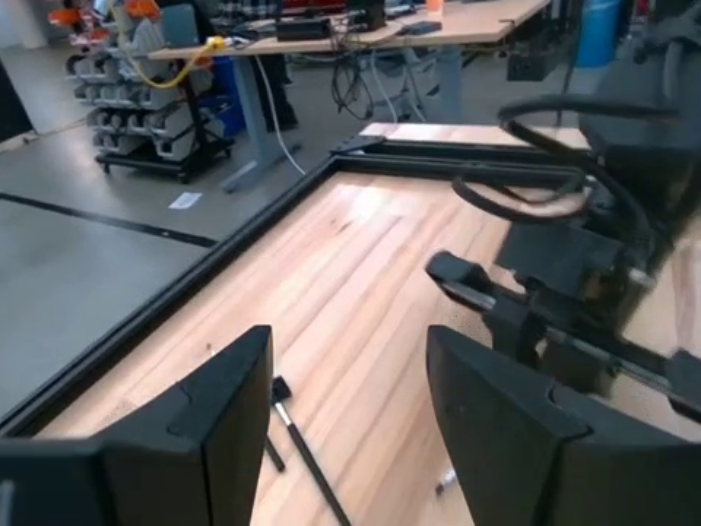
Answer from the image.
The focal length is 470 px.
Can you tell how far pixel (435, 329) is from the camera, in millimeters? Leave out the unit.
103
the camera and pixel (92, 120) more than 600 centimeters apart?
nope
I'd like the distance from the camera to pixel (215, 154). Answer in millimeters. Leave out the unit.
3115
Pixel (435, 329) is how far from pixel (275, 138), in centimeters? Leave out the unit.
308.8
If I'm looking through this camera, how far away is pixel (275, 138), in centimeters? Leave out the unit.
303.6
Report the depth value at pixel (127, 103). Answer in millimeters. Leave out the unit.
2770
